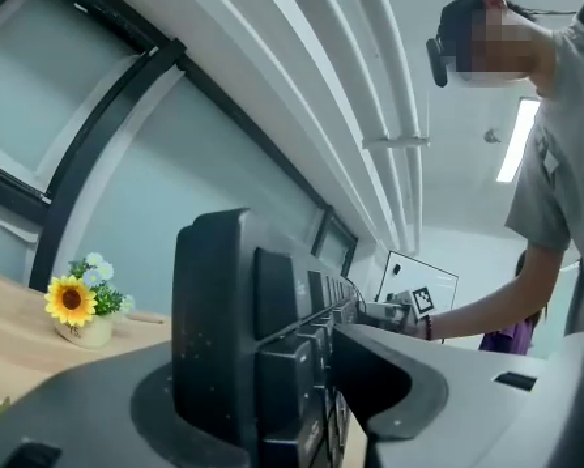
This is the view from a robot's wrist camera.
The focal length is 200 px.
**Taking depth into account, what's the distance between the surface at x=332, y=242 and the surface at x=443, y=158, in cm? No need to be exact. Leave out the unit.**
200

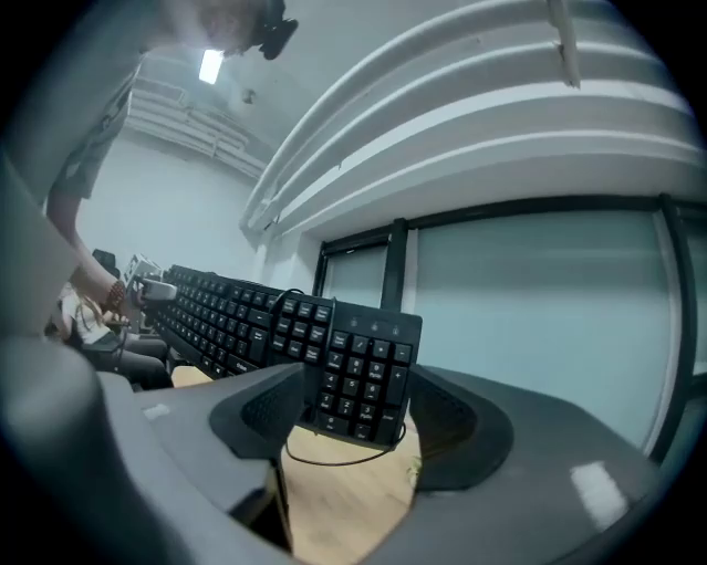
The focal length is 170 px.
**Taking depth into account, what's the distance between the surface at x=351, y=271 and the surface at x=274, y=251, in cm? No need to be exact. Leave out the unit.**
120

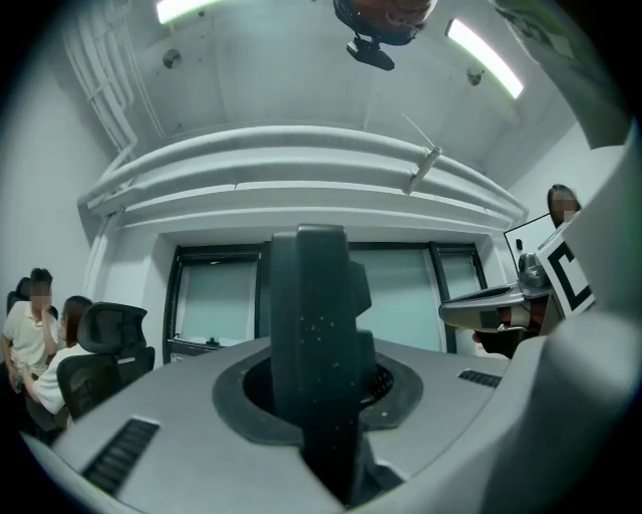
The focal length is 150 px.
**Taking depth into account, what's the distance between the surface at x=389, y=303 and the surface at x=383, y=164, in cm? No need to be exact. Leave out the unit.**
109

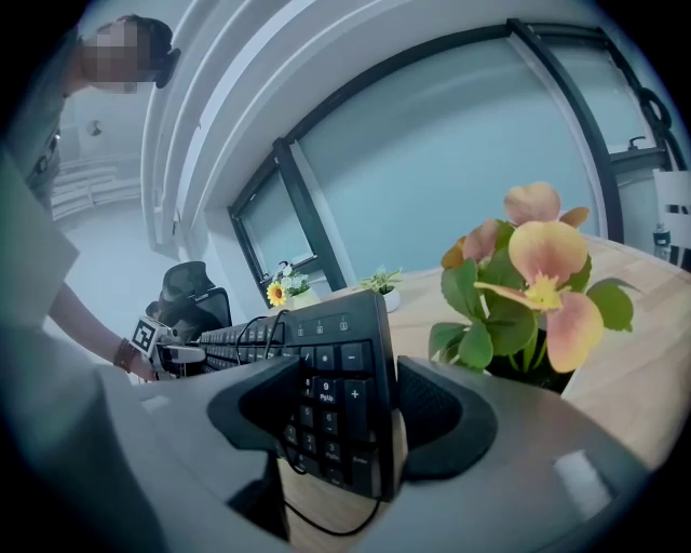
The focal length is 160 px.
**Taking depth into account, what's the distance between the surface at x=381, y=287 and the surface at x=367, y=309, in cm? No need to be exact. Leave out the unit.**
23

